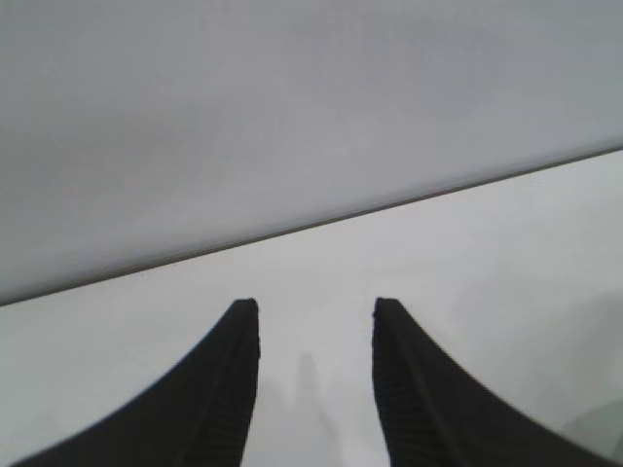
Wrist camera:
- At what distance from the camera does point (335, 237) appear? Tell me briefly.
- Close to 31.1cm.
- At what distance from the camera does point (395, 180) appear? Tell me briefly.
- Close to 33.8cm.
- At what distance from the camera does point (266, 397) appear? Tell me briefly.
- Close to 26.7cm.
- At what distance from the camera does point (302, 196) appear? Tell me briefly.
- Close to 31.7cm.
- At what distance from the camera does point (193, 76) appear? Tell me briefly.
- Close to 21.7cm.
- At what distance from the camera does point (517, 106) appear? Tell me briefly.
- Close to 31.1cm.
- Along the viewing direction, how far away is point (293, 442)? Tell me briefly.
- Somewhere near 25.6cm.
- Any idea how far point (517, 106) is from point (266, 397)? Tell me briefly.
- It's about 22.7cm.
